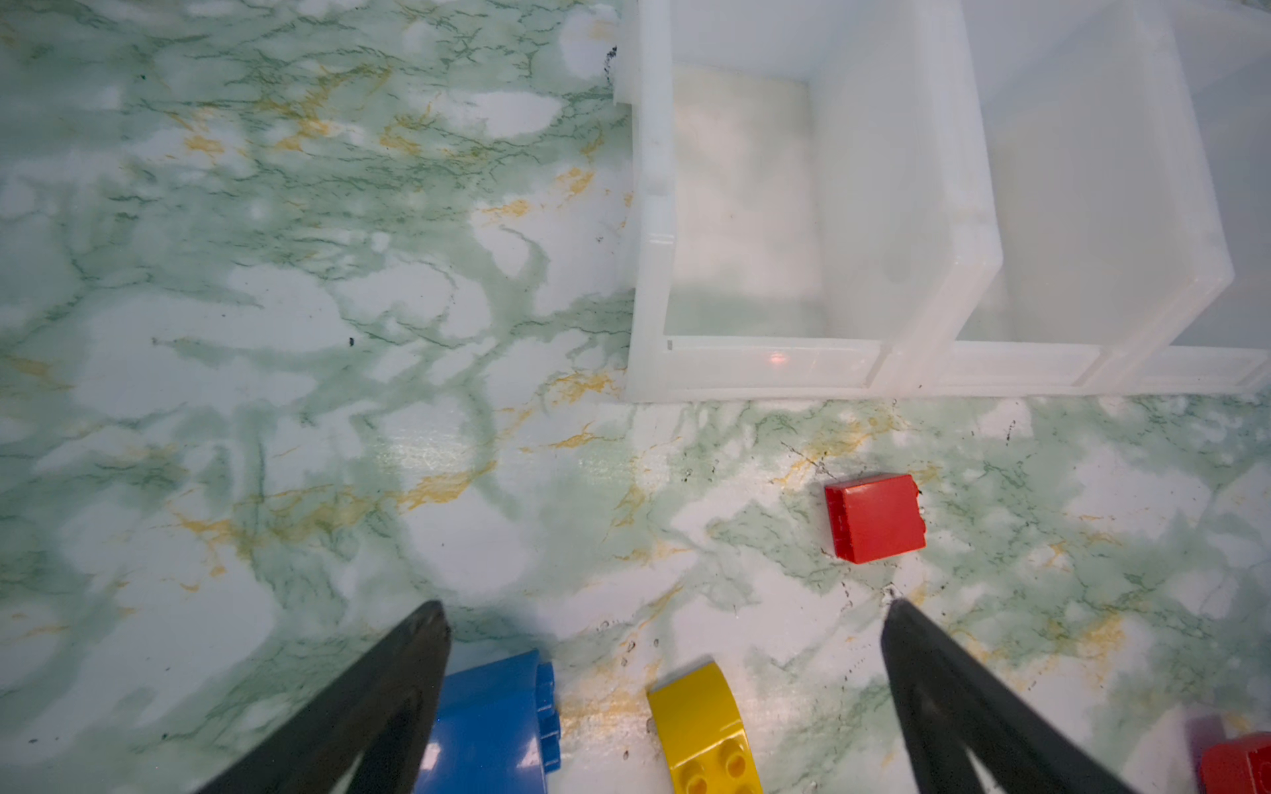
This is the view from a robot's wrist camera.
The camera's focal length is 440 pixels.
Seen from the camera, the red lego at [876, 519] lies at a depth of 8 inches.
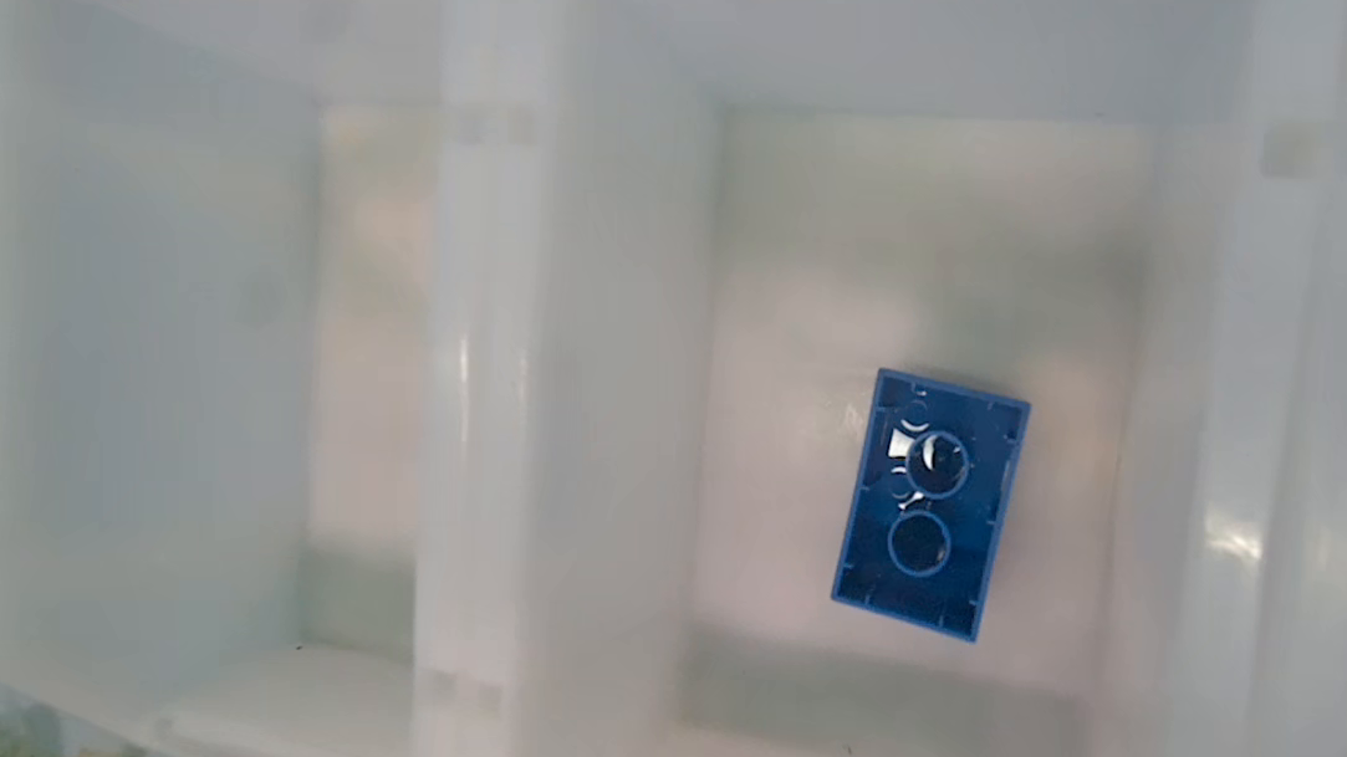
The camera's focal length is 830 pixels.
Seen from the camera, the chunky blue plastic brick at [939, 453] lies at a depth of 7 inches.
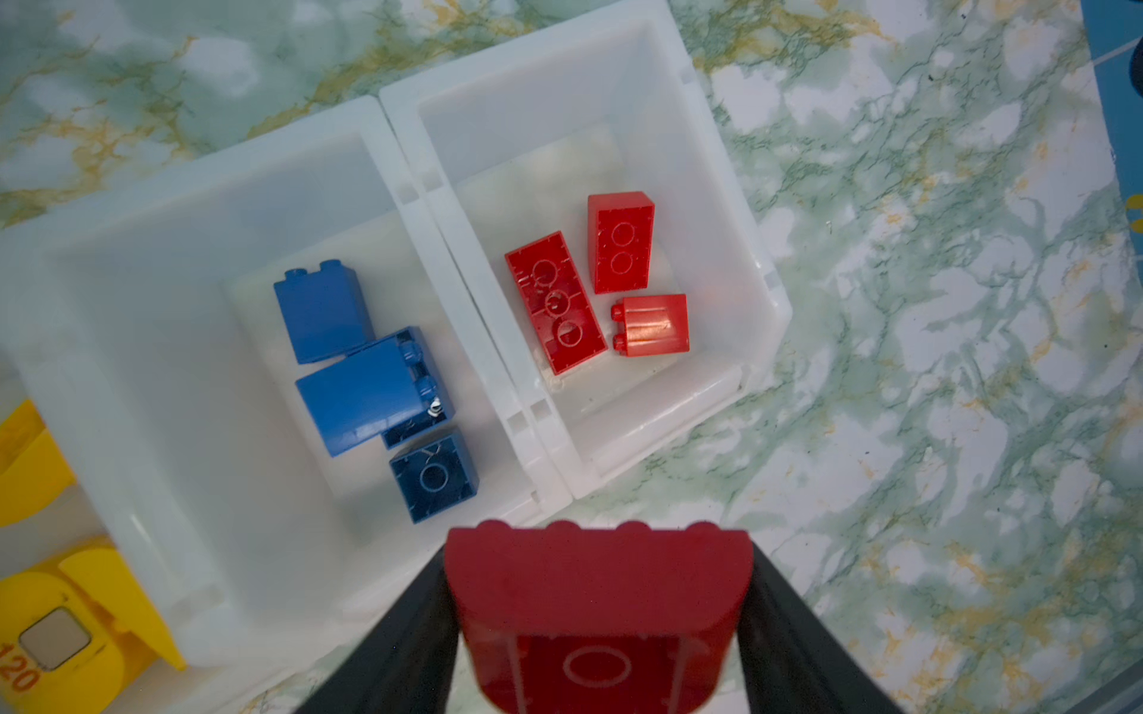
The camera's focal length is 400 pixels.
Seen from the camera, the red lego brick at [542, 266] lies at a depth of 8 inches.
